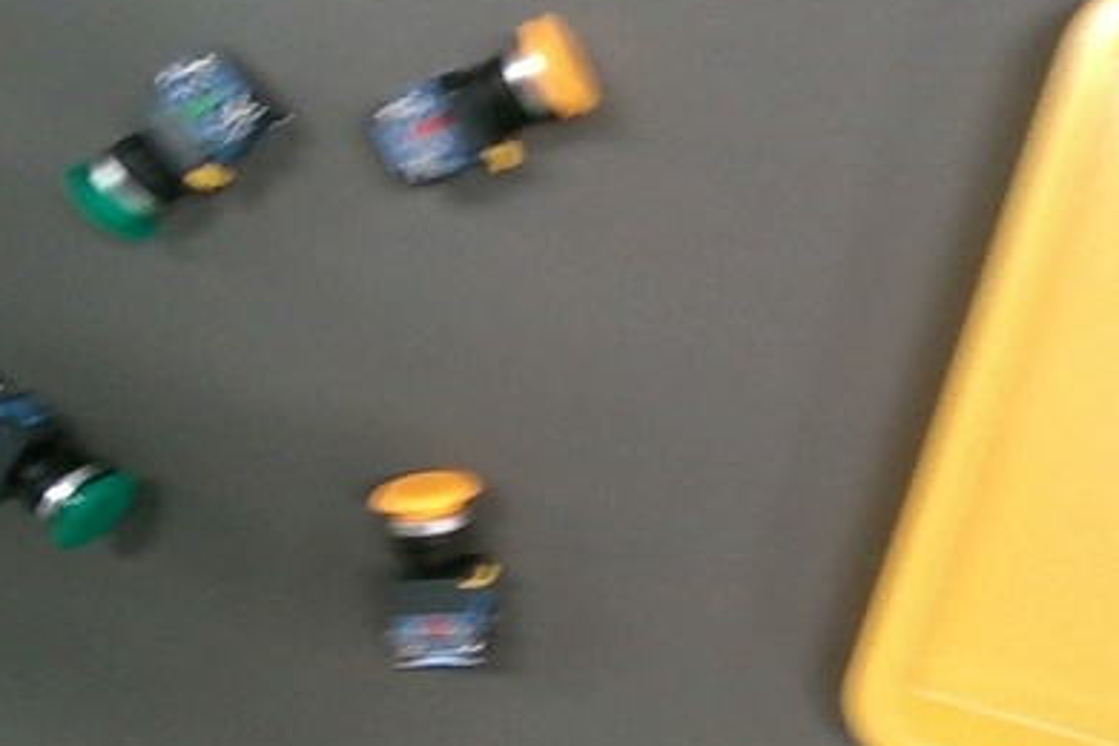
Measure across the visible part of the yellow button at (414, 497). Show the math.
Physical span ~ 4.6 cm
Endpoints: (368, 503), (482, 489)
Span in pixels = sqrt((482 - 368)**2 + (503 - 489)**2) = 115 px
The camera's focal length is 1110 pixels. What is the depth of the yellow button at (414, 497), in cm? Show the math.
Distance = focal length * physical span / span in pixels = 1110 * 4.6 / 115 = 44.4 cm
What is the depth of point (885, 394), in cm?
46.2
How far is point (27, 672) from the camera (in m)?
0.50
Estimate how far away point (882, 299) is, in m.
0.45
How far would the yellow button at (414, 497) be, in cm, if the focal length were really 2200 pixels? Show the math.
Distance = focal length * physical span / span in pixels = 2200 * 4.6 / 115 = 88.0 cm
